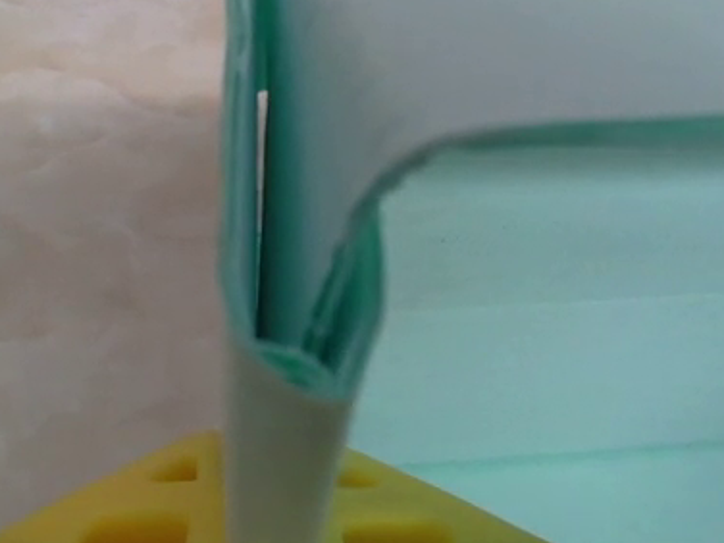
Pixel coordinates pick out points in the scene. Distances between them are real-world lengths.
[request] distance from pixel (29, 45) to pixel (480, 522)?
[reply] About 0.161 m
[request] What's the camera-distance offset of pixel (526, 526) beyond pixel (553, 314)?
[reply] About 0.025 m
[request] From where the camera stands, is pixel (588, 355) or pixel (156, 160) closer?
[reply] Pixel (588, 355)
